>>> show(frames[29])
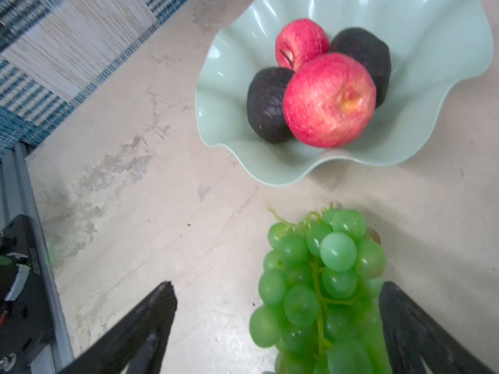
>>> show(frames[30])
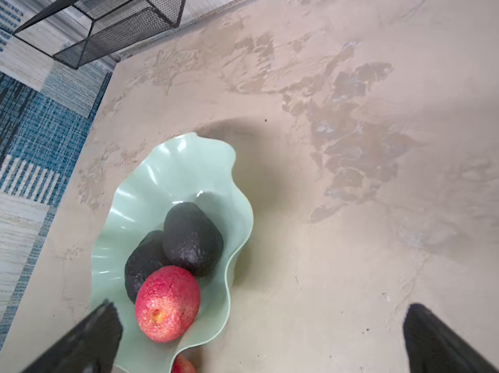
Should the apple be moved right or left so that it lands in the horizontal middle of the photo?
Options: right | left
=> right
